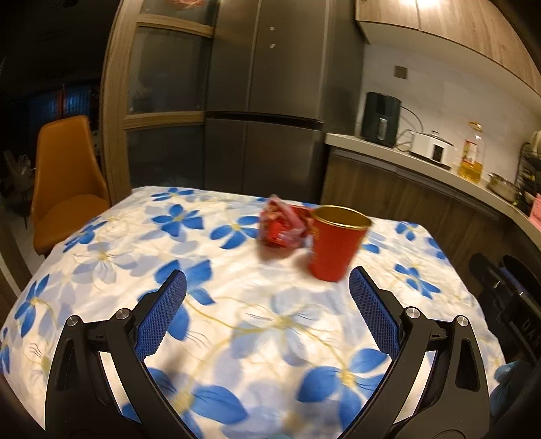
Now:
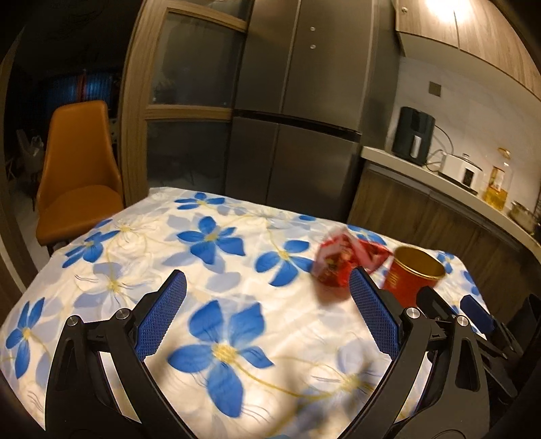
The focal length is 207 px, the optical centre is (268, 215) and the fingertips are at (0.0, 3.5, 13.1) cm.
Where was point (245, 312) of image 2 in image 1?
[198, 266]
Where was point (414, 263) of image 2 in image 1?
[331, 216]
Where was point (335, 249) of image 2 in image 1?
[267, 213]
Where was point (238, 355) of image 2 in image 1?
[188, 294]
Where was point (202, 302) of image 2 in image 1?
[166, 261]
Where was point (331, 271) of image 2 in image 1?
[265, 231]
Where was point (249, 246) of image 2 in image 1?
[207, 222]
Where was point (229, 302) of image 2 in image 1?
[186, 260]
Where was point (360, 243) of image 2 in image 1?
[291, 207]
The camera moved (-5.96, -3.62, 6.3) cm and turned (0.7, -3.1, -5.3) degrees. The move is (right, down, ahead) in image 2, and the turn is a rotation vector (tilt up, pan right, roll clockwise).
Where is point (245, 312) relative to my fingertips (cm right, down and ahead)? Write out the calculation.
Same point in image 1: (198, 266)
Lens distortion: too large to triangulate
Depth by eye ≈ 18.9 cm
Right of the camera ≈ -2.2 cm
Down from the camera ≈ 9.7 cm
Offset = (right, down, depth) − fingertips = (-2.2, 9.7, 18.9) − (0.0, 3.5, 13.1) = (-2.2, 6.2, 5.8) cm
Between the fingers? no
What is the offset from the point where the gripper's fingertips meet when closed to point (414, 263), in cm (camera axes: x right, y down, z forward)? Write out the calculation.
Same point in image 1: (331, 216)
Lens distortion: too large to triangulate
Depth by eye ≈ 19.6 cm
Right of the camera ≈ 17.4 cm
Down from the camera ≈ 5.7 cm
Offset = (right, down, depth) − fingertips = (17.4, 5.7, 19.6) − (0.0, 3.5, 13.1) = (17.4, 2.2, 6.5) cm
Between the fingers? no
